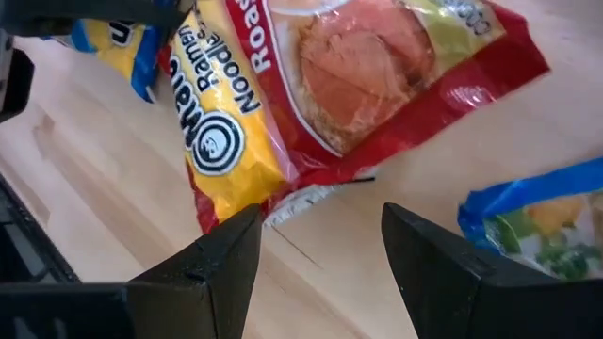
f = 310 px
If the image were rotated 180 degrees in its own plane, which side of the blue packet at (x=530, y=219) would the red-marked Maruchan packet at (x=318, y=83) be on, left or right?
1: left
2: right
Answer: 2
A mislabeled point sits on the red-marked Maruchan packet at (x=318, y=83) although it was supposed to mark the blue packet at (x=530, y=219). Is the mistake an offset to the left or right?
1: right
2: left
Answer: 2
